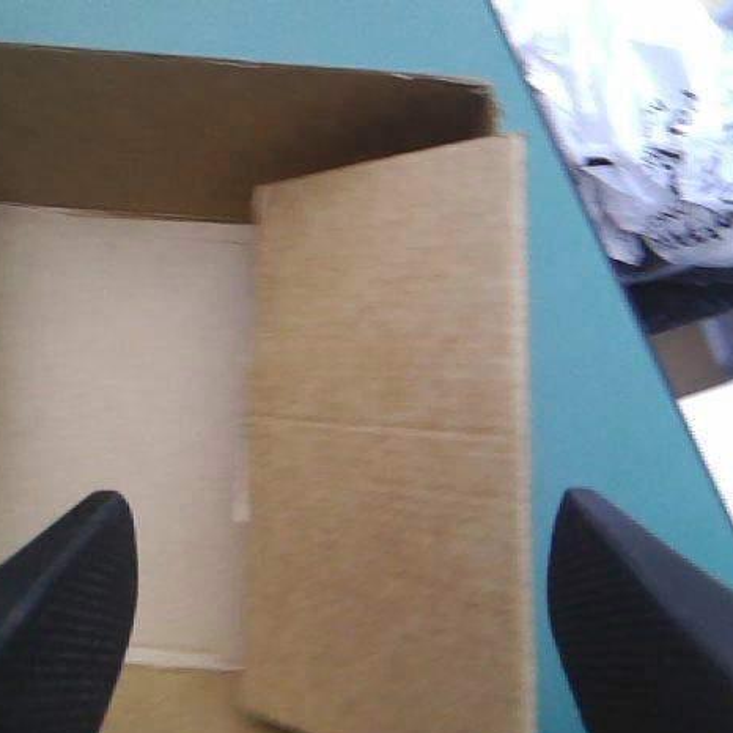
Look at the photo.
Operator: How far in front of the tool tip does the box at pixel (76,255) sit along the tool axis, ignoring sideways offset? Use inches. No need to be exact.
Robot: 8 inches along the approach axis.
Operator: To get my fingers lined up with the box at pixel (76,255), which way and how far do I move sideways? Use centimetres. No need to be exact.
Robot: I'd say 10 centimetres left.
